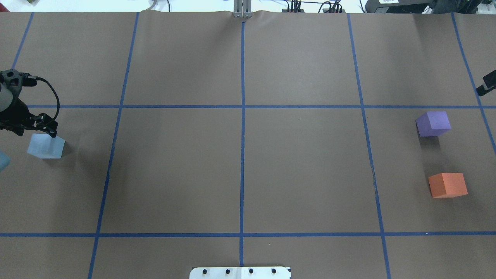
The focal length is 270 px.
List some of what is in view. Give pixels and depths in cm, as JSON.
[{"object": "purple foam block", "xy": [433, 123], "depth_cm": 81.8}, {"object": "black equipment box", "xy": [460, 6], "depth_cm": 114.9}, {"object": "black background cables", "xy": [296, 4], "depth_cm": 113.1}]
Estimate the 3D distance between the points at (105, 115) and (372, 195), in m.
0.88
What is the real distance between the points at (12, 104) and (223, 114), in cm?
53.6
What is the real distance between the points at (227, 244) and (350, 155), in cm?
45.7
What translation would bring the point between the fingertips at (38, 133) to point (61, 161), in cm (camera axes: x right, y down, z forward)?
3.8, 8.5, 4.0
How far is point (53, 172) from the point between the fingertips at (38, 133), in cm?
12.2
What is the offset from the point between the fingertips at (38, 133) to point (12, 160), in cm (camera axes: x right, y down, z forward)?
-10.8, 8.1, 3.8
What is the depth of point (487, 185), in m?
0.82
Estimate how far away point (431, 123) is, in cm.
81.9
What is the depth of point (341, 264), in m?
0.73
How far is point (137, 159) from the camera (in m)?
0.83
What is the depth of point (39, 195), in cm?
78.6
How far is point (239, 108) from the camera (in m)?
0.90
